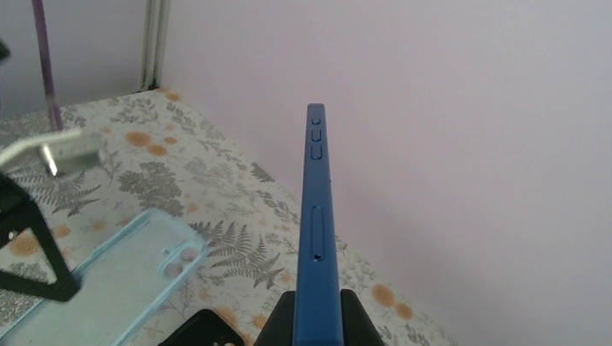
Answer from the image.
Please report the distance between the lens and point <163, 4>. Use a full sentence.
The camera is separated from point <163, 4> by 71.4 centimetres.
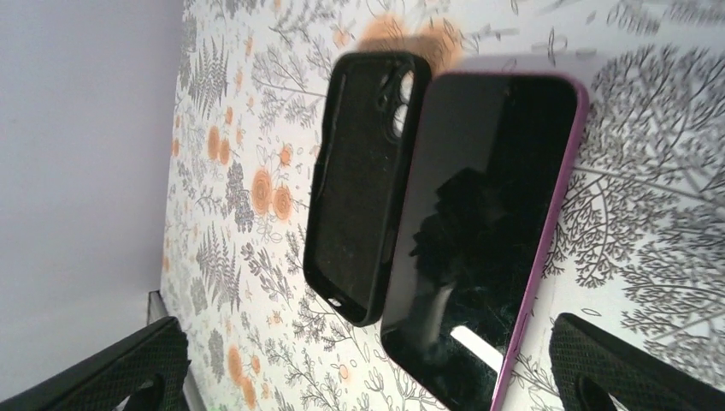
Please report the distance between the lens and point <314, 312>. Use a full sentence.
The camera is separated from point <314, 312> by 26.7 centimetres.
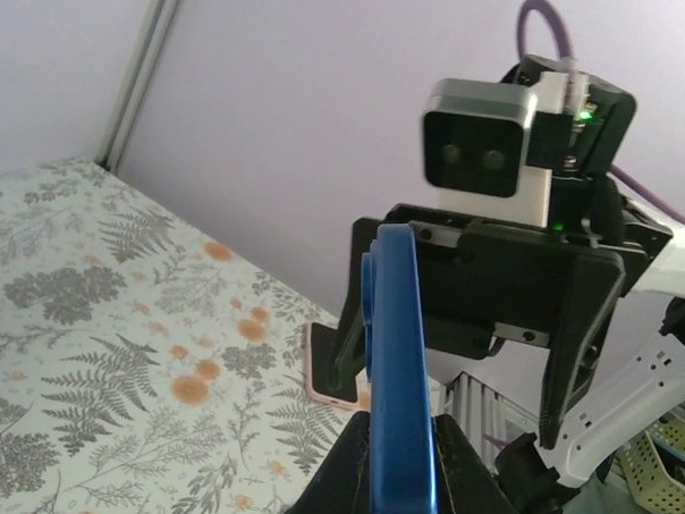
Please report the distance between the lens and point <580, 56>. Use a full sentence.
The camera is separated from point <580, 56> by 65.2 centimetres.
